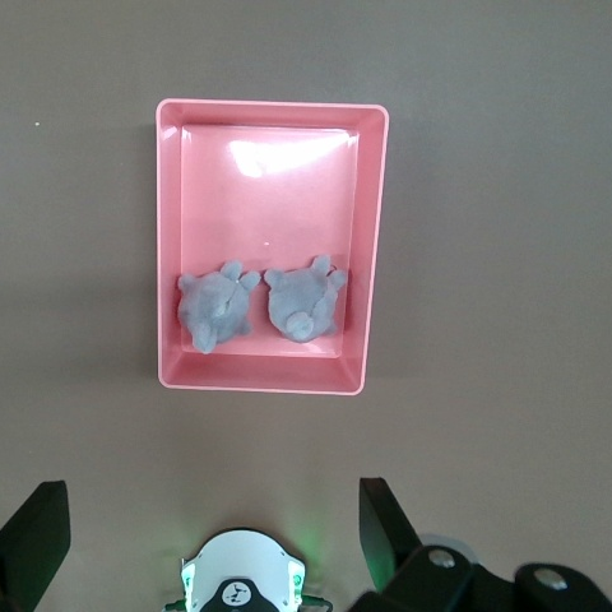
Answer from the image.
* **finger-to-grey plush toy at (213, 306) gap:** 43 cm
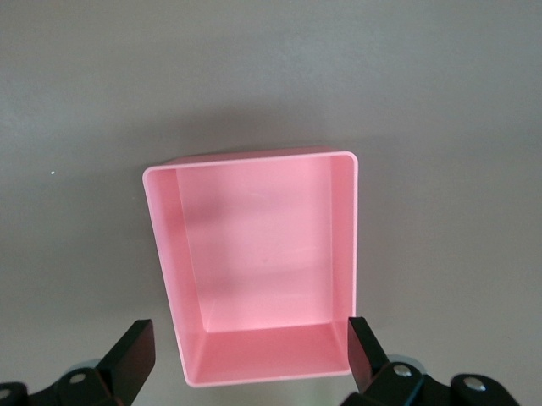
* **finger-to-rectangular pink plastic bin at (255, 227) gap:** 33 cm
